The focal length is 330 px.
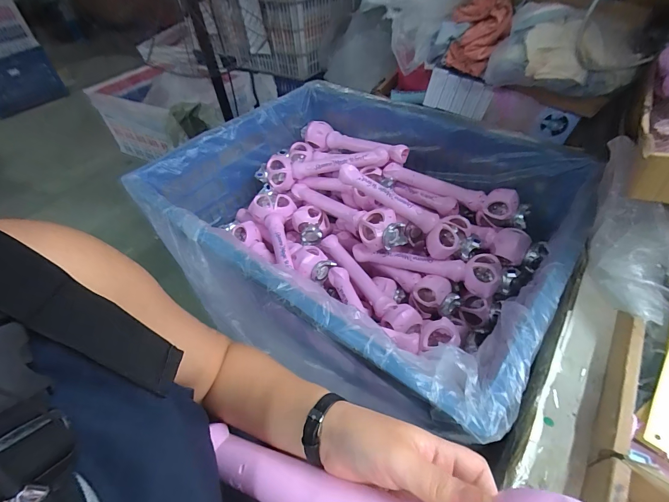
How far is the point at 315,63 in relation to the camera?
66.50 inches

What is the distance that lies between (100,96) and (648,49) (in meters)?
2.094

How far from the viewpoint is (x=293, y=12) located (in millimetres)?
1362

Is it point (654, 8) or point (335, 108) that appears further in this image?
point (335, 108)

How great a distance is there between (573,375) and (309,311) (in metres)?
0.332

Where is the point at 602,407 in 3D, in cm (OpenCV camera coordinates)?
(29.4, 17.2, 36.0)

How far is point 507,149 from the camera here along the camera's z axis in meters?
0.728

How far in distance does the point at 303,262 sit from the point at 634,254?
581mm

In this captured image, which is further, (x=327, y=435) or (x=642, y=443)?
(x=642, y=443)

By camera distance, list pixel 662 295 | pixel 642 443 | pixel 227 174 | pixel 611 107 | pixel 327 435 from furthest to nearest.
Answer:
pixel 227 174, pixel 611 107, pixel 662 295, pixel 642 443, pixel 327 435

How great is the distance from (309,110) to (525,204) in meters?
0.642

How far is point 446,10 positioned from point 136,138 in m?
1.845

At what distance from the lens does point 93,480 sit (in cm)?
18.0

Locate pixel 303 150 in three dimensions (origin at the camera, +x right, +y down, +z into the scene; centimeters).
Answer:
(-9.0, -29.0, 94.3)

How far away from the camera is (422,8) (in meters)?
0.716

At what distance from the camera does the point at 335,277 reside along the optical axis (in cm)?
77.5

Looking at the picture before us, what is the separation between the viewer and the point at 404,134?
0.866 meters

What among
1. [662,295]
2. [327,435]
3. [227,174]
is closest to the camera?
[327,435]

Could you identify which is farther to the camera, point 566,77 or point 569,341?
point 566,77

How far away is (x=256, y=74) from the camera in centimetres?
182.8

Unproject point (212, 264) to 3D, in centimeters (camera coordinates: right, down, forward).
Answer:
(-20.7, 2.4, 56.0)

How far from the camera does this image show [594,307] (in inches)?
17.55

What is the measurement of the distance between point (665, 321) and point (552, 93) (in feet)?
1.613
